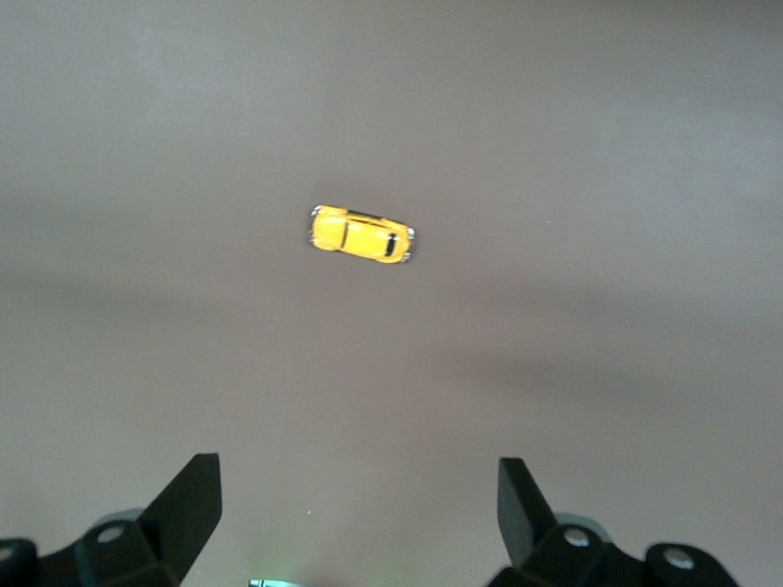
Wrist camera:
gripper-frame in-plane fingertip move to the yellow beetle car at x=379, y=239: left by 0.001 m and up by 0.079 m
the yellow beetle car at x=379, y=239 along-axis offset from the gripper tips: 0.340 m
